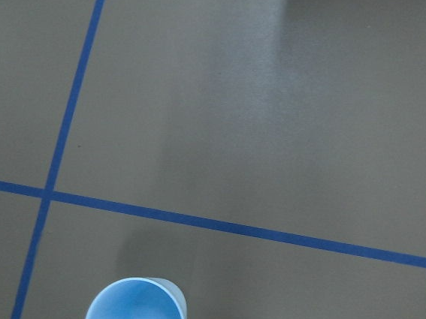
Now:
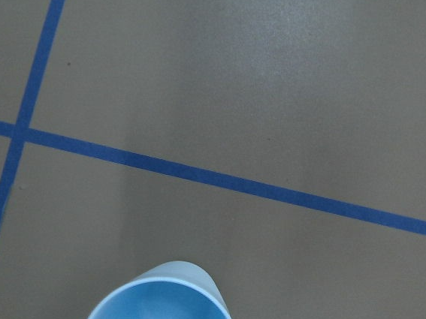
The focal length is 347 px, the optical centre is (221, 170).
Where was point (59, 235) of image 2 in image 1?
[75, 264]
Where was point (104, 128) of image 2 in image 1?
[104, 187]
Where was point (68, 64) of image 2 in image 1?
[79, 146]
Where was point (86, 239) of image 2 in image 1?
[93, 266]
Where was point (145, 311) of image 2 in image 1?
[135, 315]
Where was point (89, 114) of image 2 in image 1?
[93, 179]
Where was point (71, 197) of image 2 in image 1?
[82, 236]
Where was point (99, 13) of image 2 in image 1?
[99, 111]
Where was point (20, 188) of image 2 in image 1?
[48, 232]
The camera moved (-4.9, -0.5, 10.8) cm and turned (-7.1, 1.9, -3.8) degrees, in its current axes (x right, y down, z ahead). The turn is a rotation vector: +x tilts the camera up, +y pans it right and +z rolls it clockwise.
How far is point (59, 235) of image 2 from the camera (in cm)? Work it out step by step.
Match in image 1: (75, 264)
Lens distortion: small
Without the rotation = (75, 264) rotated by (7.1, -1.9, 3.8) degrees = (60, 210)
Shift in y = 210 - 235 = -25 px
Pixels from centre = 210 - 170 = 40 px
Depth = (focal length · move down - pixels from centre · move ahead) / shift = (347 · (-0.5) - 40 · 10.8) / (-25) = (-173.5 - 432) / (-25) = -605.5 / (-25) = 24.2 cm
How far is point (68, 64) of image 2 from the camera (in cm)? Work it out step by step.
Match in image 1: (79, 146)
Lens distortion: small
Without the rotation = (79, 146) rotated by (7.1, -1.9, 3.8) degrees = (66, 91)
Shift in y = 91 - 64 = 27 px
Pixels from centre = 91 - 170 = -79 px
Depth = (focal length · move down - pixels from centre · move ahead) / shift = (347 · (-0.5) - (-79) · 10.8) / 27 = (-173.5 - (-853.2)) / 27 = 679.7 / 27 = 25.2 cm
